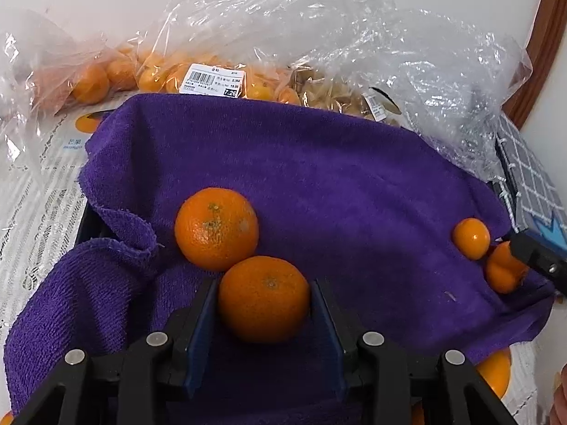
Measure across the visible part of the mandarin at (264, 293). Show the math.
Actual size ≈ 3.6 cm
Edge pixels: (264, 256), (264, 343)
Apparent size = 343 - 256 = 87 px
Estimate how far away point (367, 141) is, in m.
0.237
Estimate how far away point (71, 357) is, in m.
0.060
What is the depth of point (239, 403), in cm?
9.8
